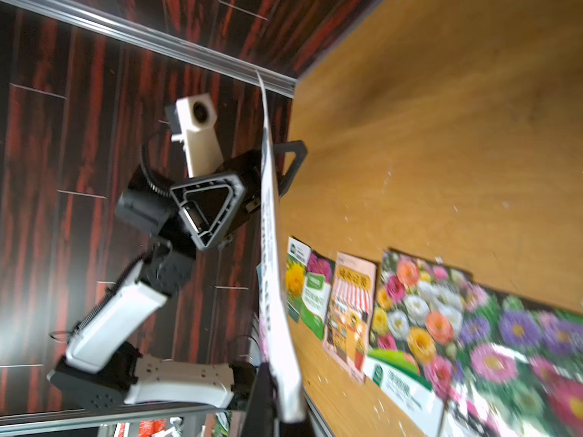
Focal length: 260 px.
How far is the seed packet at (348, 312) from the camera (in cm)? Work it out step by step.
Real span ≈ 17.4 cm
Edge pixels: (342, 366), (356, 257)
Span in pixels = √((356 − 342)² + (366 − 257)²) = 110 px
Depth = focal length × real span ÷ span in pixels = 260 × 17.4 ÷ 110 = 41.1 cm
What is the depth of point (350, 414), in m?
0.409
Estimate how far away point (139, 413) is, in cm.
82.3
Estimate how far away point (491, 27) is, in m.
0.268
